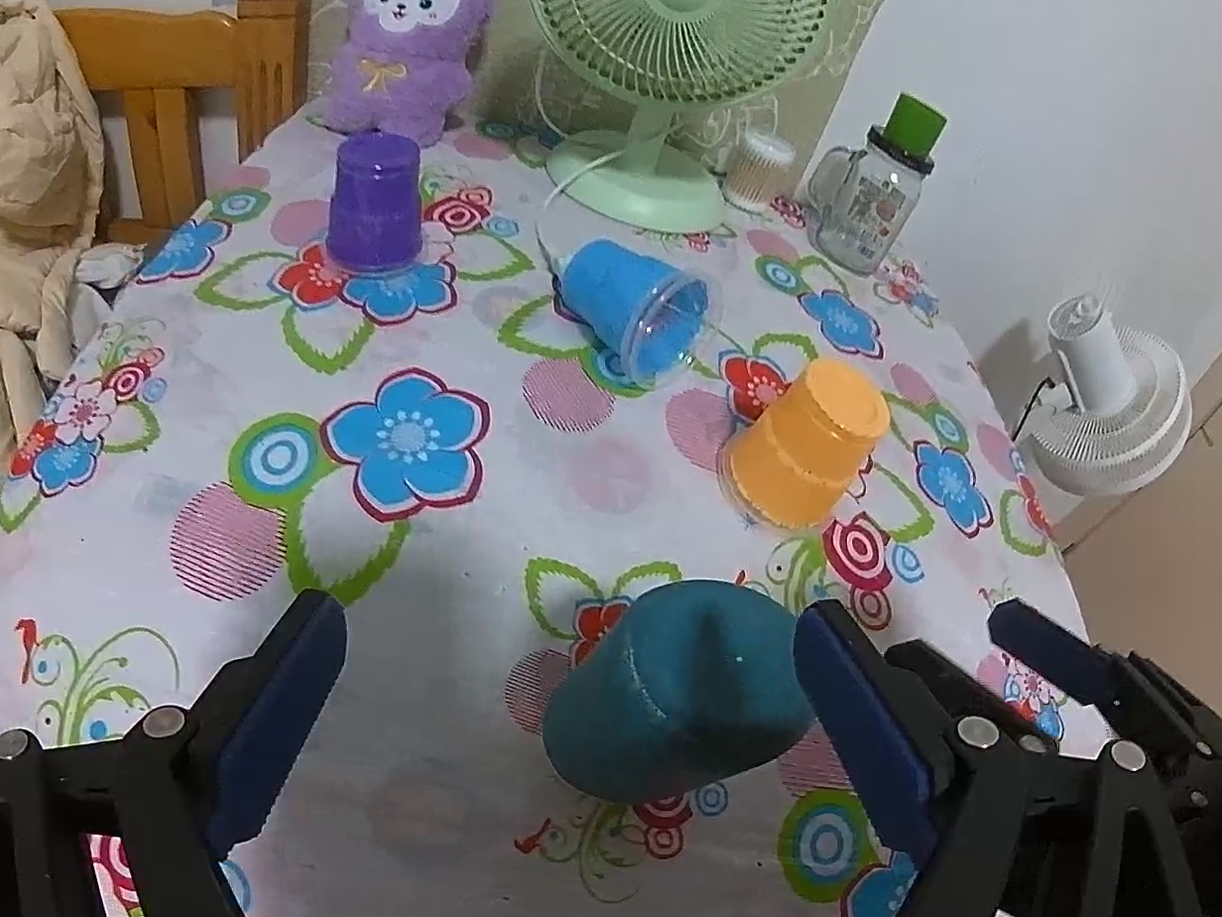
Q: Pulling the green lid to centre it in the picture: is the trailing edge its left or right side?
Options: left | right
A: right
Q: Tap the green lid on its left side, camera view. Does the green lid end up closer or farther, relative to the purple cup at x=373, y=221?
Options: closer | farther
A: farther
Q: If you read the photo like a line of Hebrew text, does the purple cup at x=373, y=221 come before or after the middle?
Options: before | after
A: after
